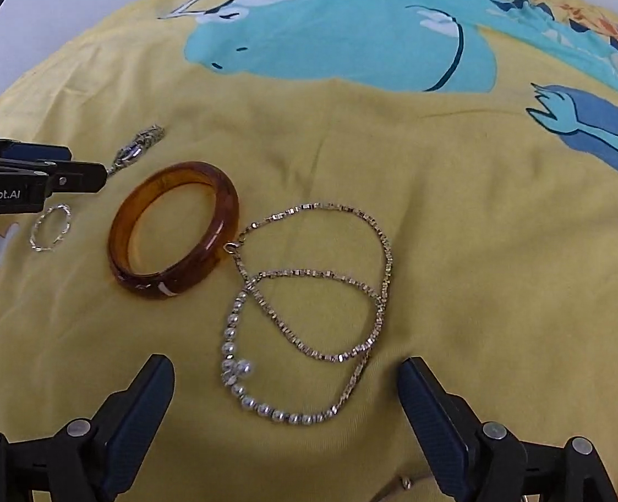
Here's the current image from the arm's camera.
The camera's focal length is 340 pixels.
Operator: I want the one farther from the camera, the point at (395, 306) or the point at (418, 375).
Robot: the point at (395, 306)
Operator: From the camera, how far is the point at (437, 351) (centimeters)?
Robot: roughly 11.7 cm
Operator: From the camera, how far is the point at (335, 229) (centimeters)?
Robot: roughly 14.9 cm
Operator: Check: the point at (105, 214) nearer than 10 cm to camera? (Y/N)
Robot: N
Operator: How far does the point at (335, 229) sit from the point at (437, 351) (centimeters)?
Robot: roughly 6.7 cm
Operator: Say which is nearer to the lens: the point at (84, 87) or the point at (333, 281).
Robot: the point at (333, 281)
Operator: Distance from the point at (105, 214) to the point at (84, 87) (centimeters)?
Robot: roughly 21.6 cm
